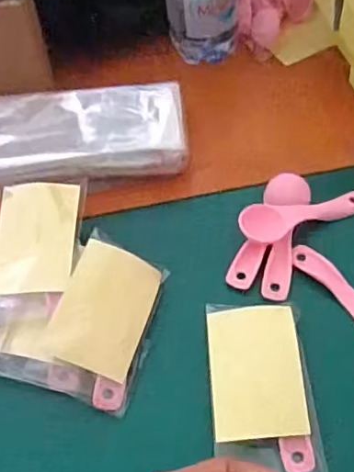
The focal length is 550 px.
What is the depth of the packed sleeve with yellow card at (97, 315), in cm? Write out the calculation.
Edge pixels: (138, 256), (92, 406)
Physical span ≈ 11.1 cm
Span in the image = √((138 - 92)² + (406 - 256)²) = 157 px
Depth = focal length × physical span / span in the image = 550 × 11.1 / 157 = 38.9 cm
